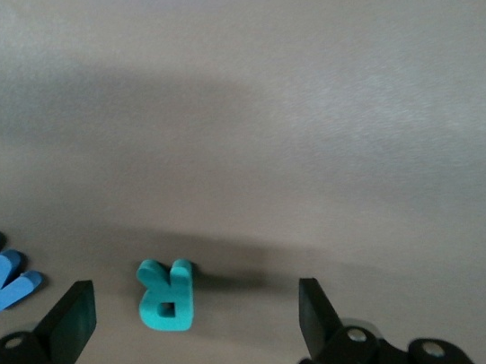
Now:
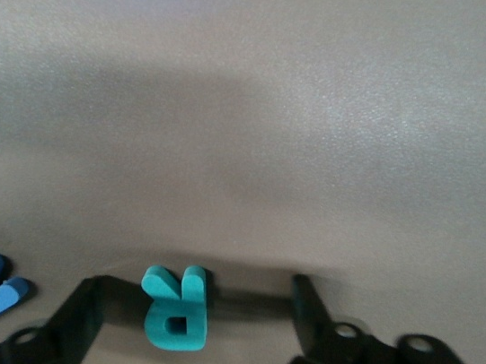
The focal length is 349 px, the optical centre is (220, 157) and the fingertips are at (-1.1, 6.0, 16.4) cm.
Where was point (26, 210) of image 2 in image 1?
[38, 213]
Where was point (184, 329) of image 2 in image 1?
[173, 312]
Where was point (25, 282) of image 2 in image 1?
[39, 275]
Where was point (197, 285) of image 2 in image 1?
[184, 275]
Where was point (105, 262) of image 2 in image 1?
[106, 256]
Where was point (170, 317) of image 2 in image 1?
[161, 303]
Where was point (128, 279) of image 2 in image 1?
[125, 268]
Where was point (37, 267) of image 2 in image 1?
[48, 262]
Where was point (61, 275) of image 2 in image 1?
[69, 268]
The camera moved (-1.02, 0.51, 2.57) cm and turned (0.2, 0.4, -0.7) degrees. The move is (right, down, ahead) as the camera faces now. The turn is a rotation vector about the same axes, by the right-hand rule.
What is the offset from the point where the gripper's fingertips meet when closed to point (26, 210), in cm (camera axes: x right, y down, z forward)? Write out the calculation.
Same point in image 1: (38, 213)
Lens distortion: small
Without the rotation = (38, 213) rotated by (-0.2, -0.4, 0.7) degrees = (34, 212)
Parallax in x = 34 - 26 = 8 px, too small to triangulate
Depth ~ 14.5 cm
Right of the camera = (x - centre x) * depth / focal length = (26 - 220) * 14.5 / 349 = -8.1 cm
Down from the camera = (y - centre y) * depth / focal length = (210 - 157) * 14.5 / 349 = 2.2 cm
Offset = (right, down, depth) - fingertips = (-8.1, 2.2, 14.5) - (-1.1, 6.0, 16.4) = (-7.0, -3.8, -1.9) cm
Between the fingers? no
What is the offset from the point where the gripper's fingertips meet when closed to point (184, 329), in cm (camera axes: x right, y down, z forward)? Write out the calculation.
Same point in image 1: (173, 312)
Lens distortion: small
Without the rotation = (173, 312) rotated by (-0.2, -0.4, 0.7) degrees = (169, 313)
Parallax in y = 313 - 329 = -16 px
Pixels from centre = 313 - 157 = 156 px
Depth = (focal length * move down - pixels from centre * move ahead) / parallax = (349 * 0.51 - 156 * 2.57) / (-16) = (177.99 - 400.92) / (-16) = -222.93 / (-16) = 13.9 cm
Right of the camera = (x - centre x) * depth / focal length = (184 - 220) * 13.9 / 349 = -1.4 cm
Down from the camera = (y - centre y) * depth / focal length = (329 - 157) * 13.9 / 349 = 6.9 cm
Offset = (right, down, depth) - fingertips = (-1.4, 6.9, 13.9) - (-1.1, 6.0, 16.4) = (-0.3, 0.9, -2.5) cm
Between the fingers? maybe
